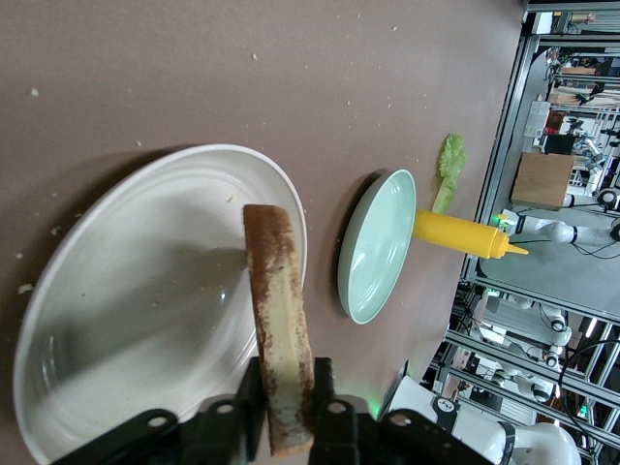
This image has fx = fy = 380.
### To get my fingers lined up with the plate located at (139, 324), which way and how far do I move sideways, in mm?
Maybe 85 mm to the left.

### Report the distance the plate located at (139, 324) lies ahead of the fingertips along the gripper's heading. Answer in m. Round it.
About 0.04 m along the axis.

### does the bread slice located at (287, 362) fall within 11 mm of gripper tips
no

